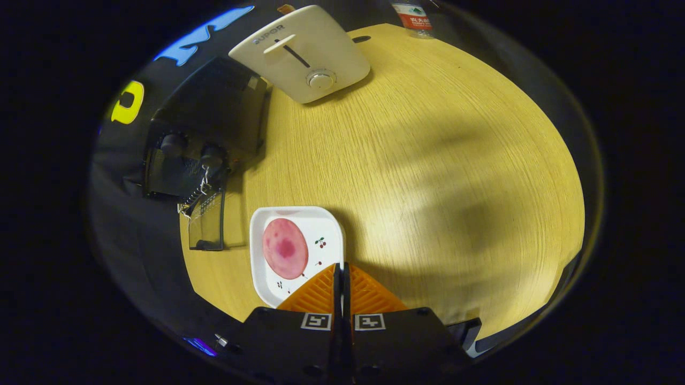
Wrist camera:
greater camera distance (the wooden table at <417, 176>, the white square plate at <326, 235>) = white square plate
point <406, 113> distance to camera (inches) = 6.4
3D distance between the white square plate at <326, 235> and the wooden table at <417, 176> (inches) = 4.3
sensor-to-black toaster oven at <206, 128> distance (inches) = 6.0
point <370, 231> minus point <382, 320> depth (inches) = 3.8
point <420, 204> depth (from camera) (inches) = 5.6
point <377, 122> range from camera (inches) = 6.9
